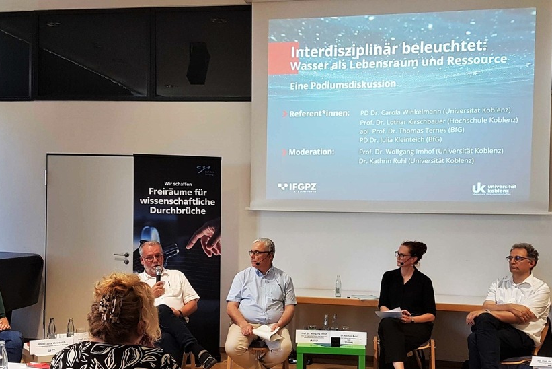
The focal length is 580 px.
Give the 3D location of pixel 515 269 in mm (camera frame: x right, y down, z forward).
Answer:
(1767, 627, 4132)

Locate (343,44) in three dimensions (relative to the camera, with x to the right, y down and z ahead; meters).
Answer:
(0.61, -1.26, 5.26)

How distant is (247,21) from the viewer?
5613 millimetres

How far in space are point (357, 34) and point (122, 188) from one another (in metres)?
2.64

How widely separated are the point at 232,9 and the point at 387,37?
1528 millimetres

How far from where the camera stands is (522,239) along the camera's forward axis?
486 cm

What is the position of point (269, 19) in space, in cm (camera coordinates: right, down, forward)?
(-6, -152, 543)

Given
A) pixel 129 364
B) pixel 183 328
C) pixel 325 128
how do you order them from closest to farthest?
pixel 129 364, pixel 183 328, pixel 325 128

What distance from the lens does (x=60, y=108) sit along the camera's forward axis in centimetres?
600

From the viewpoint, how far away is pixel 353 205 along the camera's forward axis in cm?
519

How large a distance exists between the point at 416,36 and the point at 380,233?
177 centimetres

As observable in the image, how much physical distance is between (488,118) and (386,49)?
1.08m

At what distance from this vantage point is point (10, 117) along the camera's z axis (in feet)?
20.1

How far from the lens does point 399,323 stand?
4.32 meters

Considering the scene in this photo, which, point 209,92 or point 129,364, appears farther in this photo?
point 209,92

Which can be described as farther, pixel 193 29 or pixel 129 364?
pixel 193 29

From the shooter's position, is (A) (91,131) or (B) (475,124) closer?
(B) (475,124)

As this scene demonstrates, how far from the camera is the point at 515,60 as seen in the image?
4852 millimetres

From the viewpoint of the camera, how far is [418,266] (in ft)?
16.8

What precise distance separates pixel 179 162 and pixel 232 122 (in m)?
0.74

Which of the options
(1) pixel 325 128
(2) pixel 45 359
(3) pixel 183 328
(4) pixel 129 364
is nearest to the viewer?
(4) pixel 129 364

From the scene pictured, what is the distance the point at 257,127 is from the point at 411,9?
1.73m

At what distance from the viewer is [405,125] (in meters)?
5.09
